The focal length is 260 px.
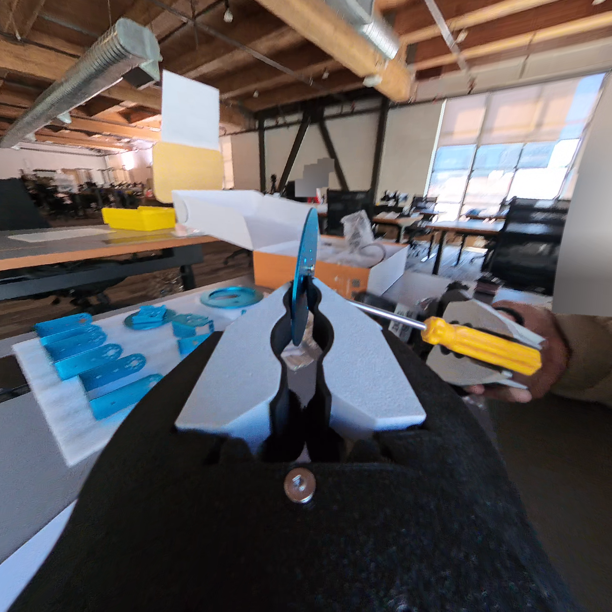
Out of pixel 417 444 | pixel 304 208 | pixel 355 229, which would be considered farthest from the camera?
pixel 304 208

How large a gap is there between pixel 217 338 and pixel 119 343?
371mm

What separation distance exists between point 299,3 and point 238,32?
2038 mm

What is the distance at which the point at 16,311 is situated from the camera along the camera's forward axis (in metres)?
2.10

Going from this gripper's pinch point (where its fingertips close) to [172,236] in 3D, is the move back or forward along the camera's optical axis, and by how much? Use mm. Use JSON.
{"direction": "forward", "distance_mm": 1063}

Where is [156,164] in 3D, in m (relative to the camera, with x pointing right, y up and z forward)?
(-0.603, 0.570, 1.032)

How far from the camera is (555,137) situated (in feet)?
14.34

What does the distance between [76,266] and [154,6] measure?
477.2 centimetres

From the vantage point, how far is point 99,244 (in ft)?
3.20

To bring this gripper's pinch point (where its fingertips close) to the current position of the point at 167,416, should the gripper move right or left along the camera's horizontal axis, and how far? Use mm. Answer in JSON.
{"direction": "left", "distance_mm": 36}

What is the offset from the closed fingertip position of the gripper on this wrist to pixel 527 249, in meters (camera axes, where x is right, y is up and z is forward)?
(1.594, 0.395, 1.697)

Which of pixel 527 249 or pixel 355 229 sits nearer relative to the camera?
pixel 355 229

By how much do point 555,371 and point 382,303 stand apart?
0.539 ft

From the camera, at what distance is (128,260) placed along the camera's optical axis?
1104 mm

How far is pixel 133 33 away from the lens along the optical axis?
3.08 m

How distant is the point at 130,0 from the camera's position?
11.919 ft

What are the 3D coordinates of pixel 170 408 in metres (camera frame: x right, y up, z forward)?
(-0.036, -0.027, 0.068)

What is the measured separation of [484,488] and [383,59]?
5.88 metres

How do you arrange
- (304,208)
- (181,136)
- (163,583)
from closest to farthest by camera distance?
(163,583) → (304,208) → (181,136)

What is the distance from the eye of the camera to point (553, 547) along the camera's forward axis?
0.17 m

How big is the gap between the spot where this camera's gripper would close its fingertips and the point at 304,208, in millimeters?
771

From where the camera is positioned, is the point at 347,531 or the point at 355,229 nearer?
the point at 347,531

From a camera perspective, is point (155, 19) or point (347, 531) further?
point (155, 19)

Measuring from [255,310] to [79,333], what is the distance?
397 millimetres

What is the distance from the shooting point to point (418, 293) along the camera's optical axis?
2.019 ft

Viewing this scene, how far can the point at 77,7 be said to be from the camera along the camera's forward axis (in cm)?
381.8

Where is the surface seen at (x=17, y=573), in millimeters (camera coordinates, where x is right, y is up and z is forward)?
(-171, -159, 153)
